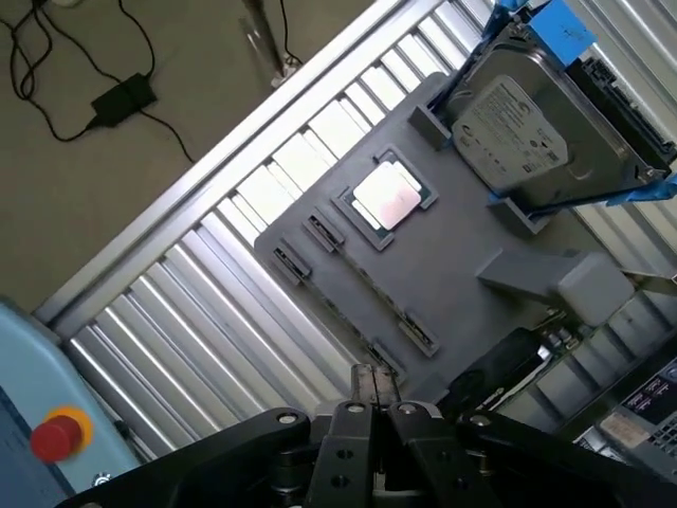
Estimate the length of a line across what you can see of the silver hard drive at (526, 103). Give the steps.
Actual size: about 9.9 cm
Edge pixels: (481, 54), (608, 194)
Size in pixels = sqrt((608 - 481)^2 + (194 - 54)^2) = 189 px
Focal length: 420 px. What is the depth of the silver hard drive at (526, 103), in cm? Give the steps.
Distance from the camera = focal length * actual size / size in pixels = 420 * 9.9 / 189 = 22.0 cm
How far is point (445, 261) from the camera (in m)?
0.334
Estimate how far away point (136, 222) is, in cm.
34.1
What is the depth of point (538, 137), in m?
0.226
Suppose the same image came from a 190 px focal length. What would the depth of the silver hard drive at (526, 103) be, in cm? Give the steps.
Distance from the camera = focal length * actual size / size in pixels = 190 * 9.9 / 189 = 10.0 cm
